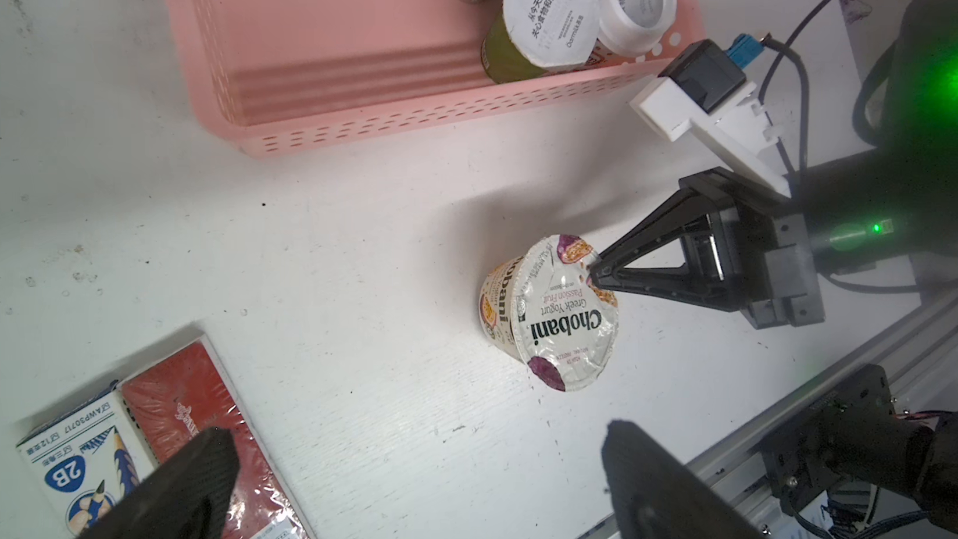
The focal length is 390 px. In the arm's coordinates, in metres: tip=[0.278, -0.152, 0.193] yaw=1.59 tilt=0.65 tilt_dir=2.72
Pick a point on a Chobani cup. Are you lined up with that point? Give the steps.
Chobani cup: pixel (551, 321)
Spot straight below the gripper: (339, 329)
Gap right in the image ≈ 0.120 m
Gap up in the image ≈ 0.009 m
Image right, in the arm's axes = (cos(yaw), sin(yaw)) = (cos(1.59), sin(1.59)) = (-0.019, 1.000)
Image up, in the arm's axes = (-sin(yaw), cos(yaw)) = (-1.000, -0.019)
Move = gap right × image right + gap up × image up = 0.120 × (-0.019, 1.000) + 0.009 × (-1.000, -0.019) = (-0.011, 0.120) m
Goal = tip + move = (0.278, -0.152) + (-0.011, 0.120) = (0.267, -0.032) m
Distance to move = √((-0.011)² + 0.120²) = 0.121 m
Lined up (within 0.02 m)? 0.121 ≥ 0.02, so no
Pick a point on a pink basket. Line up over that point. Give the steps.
Pink basket: pixel (326, 38)
Spot straight below the gripper: (339, 329)
Gap right in the image ≈ -0.014 m
Gap up in the image ≈ 0.193 m
Image right, in the arm's axes = (cos(yaw), sin(yaw)) = (cos(1.59), sin(1.59)) = (-0.019, 1.000)
Image up, in the arm's axes = (-sin(yaw), cos(yaw)) = (-1.000, -0.019)
Move = gap right × image right + gap up × image up = -0.014 × (-0.019, 1.000) + 0.193 × (-1.000, -0.019) = (-0.193, -0.018) m
Goal = tip + move = (0.278, -0.152) + (-0.193, -0.018) = (0.085, -0.170) m
Distance to move = √((-0.193)² + (-0.018)²) = 0.194 m
Lined up before the move (within 0.02 m)? 0.194 ≥ 0.02, so no
